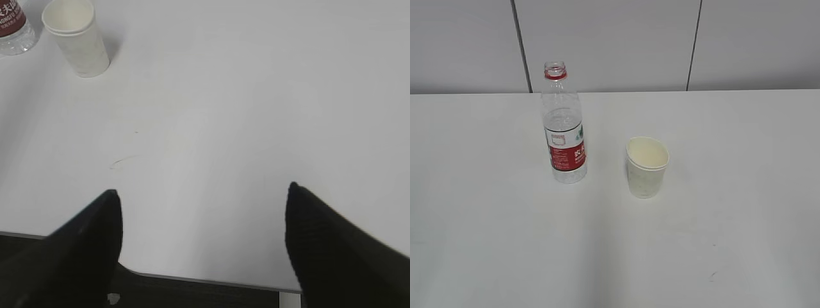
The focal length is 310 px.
Q: Which way should the end effector shift to line up with the cup at x=75, y=38, left or right?
A: left
Q: find the forward offset of the cup at x=75, y=38 from the fingertips along the gripper's pointing direction
No need to be exact.
A: around 315 mm
Q: Up-down offset from the TCP line to the cup at x=75, y=38, per the wrist camera? No need to be exact.
A: 28 mm up
